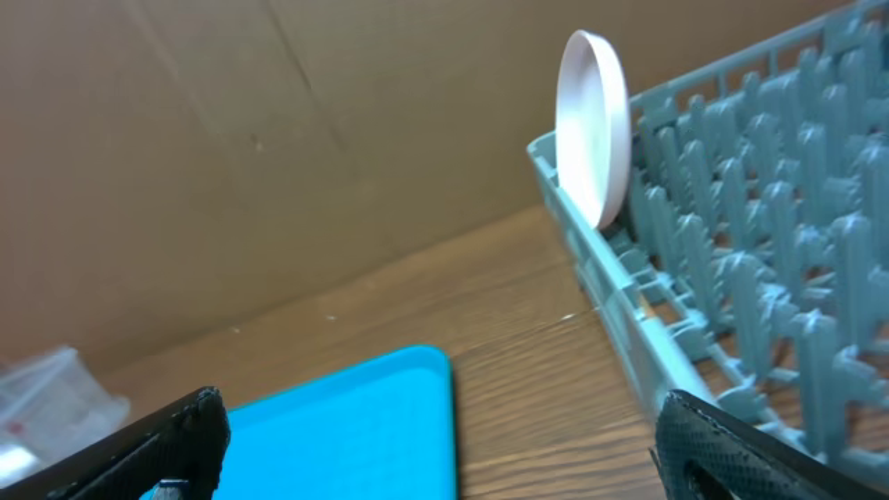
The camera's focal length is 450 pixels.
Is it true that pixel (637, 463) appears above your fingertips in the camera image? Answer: no
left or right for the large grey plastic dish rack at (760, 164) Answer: right
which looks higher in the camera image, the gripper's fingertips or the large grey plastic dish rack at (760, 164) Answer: the large grey plastic dish rack at (760, 164)
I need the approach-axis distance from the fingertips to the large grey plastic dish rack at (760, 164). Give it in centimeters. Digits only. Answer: 29.7
